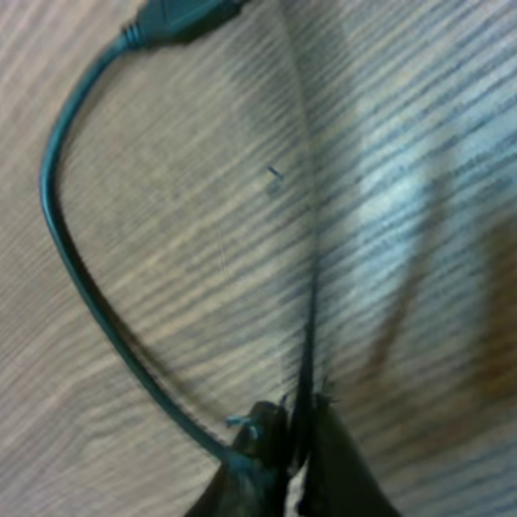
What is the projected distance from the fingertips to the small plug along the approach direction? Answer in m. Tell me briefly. Around 0.087 m forward.
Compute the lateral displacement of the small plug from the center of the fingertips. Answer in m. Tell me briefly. Maybe 0.041 m left.
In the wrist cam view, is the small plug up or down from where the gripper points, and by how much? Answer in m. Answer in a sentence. Shift 0.077 m up to line up.
